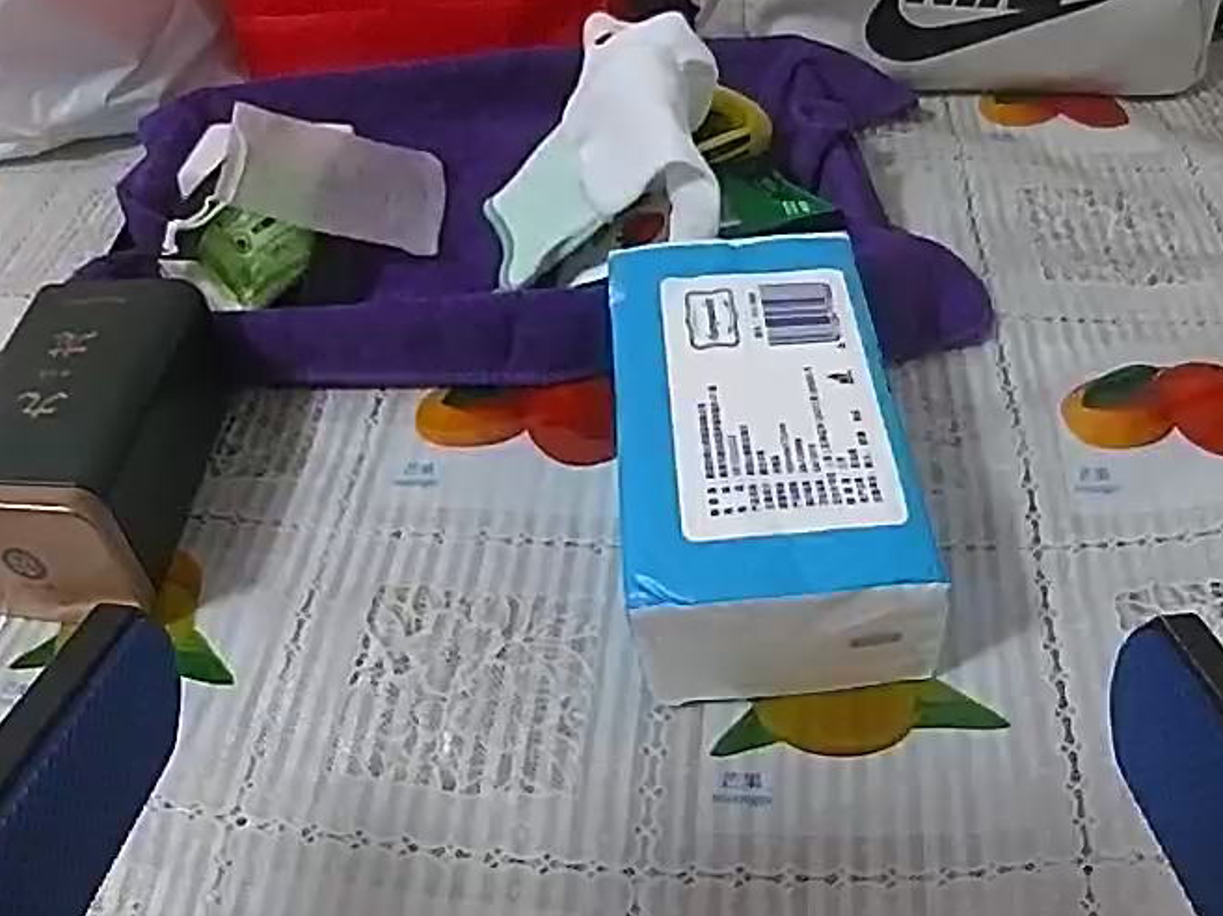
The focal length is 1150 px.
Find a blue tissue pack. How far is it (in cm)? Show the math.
Pixel: (775, 442)
Edge pixels: (618, 478), (912, 457)
Size in the image = sqrt((912 - 618)^2 + (478 - 457)^2) = 295 px
True size: about 8.7 cm
Depth = focal length * true size / size in the image = 1150 * 8.7 / 295 = 33.9 cm
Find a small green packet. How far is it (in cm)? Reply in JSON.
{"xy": [241, 255], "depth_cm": 47.3}
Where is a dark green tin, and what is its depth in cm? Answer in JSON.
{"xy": [64, 453], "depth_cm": 34.6}
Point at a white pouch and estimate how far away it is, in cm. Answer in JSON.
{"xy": [335, 175], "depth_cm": 52.1}
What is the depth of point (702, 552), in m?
0.310
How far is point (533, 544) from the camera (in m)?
0.391
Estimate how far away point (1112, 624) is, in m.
0.340
